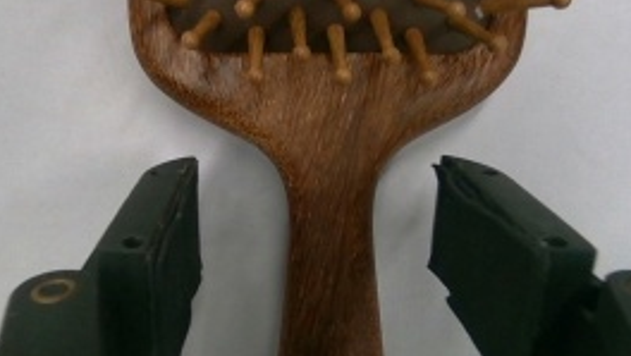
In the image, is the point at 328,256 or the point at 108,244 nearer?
the point at 108,244

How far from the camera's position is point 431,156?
12.2 centimetres

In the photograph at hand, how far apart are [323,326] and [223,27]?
2.09 inches

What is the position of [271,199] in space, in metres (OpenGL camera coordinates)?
(-0.010, -0.005, -0.117)

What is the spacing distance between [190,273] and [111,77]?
0.179 feet

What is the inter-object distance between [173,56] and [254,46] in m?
0.014

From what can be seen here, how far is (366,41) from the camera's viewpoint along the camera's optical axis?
9.0cm

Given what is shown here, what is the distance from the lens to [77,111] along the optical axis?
0.112 metres

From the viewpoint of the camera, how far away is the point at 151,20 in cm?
8.6

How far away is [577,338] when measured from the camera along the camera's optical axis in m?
0.072

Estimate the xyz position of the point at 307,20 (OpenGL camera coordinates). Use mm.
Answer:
(-2, 27, -87)

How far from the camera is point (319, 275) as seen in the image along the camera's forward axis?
8.9cm

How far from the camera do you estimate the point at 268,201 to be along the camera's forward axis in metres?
0.117

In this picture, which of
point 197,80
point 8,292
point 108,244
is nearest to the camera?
point 108,244

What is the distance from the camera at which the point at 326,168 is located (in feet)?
0.293

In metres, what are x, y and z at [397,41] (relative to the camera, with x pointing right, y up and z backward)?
(0.014, 0.023, -0.090)

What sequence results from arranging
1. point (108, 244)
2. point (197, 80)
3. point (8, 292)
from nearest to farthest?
point (108, 244) < point (197, 80) < point (8, 292)

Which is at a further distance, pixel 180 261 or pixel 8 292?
pixel 8 292

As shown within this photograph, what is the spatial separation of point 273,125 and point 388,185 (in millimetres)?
42

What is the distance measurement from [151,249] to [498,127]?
0.089 meters

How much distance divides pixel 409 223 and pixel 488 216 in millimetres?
41

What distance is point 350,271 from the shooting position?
89 millimetres

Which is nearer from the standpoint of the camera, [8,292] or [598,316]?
[598,316]
